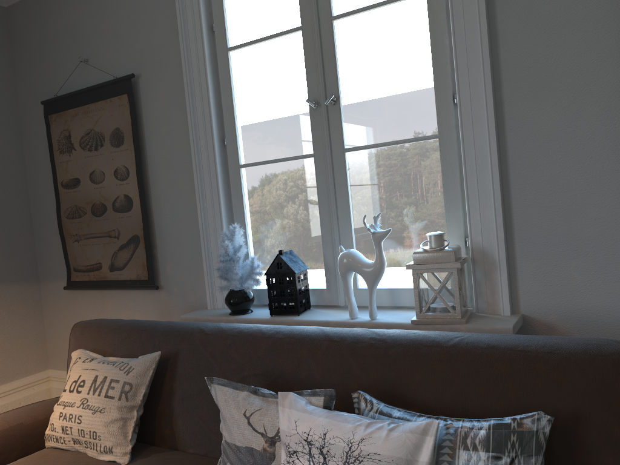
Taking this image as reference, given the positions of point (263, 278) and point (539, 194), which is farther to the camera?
point (263, 278)

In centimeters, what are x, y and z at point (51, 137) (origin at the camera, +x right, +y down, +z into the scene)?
(-152, -54, 316)

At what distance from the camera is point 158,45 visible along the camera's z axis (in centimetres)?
273

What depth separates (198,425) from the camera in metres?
1.90

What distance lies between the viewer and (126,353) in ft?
6.97

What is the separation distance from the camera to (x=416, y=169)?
84.3 inches

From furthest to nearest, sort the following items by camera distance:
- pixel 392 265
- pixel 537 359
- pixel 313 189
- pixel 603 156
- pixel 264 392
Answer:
1. pixel 313 189
2. pixel 392 265
3. pixel 603 156
4. pixel 264 392
5. pixel 537 359

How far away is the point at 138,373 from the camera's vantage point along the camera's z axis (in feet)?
6.31

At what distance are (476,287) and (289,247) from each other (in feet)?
2.85

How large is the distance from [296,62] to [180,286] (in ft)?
4.19

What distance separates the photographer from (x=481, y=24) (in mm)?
1890

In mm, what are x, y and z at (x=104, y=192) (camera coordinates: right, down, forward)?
(-1139, -201, 2976)

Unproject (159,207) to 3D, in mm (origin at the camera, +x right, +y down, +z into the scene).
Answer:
(-792, -111, 2828)

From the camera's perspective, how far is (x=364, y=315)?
2.16 m

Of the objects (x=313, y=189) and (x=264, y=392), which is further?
(x=313, y=189)

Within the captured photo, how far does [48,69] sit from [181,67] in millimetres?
1072

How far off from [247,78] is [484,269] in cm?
138

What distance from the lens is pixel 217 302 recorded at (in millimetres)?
2656

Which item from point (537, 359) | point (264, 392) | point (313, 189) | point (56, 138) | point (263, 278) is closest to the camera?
point (537, 359)

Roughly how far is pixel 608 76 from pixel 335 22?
42.5 inches

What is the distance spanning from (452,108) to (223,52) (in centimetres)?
116

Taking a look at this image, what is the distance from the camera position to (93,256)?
309 cm

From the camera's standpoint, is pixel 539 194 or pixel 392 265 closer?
pixel 539 194
